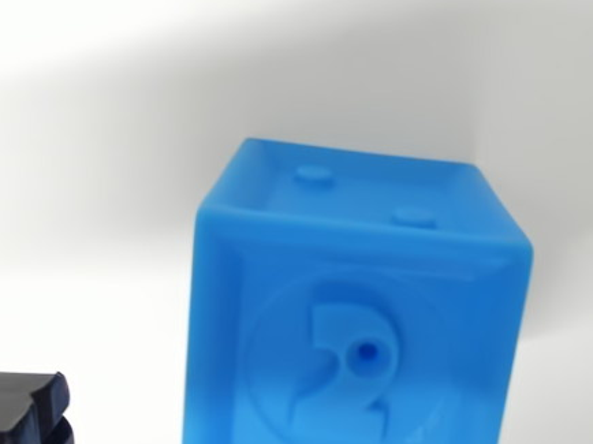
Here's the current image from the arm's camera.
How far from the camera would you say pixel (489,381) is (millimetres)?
114 millimeters.

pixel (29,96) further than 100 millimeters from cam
Yes.

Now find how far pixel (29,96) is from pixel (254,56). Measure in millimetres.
51 millimeters.

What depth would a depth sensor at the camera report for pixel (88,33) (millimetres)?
154 millimeters.

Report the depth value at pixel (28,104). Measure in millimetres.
160 millimeters.

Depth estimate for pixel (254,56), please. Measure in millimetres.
152 millimeters.

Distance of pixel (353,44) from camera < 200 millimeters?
Yes.

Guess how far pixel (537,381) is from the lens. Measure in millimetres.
171 millimeters.

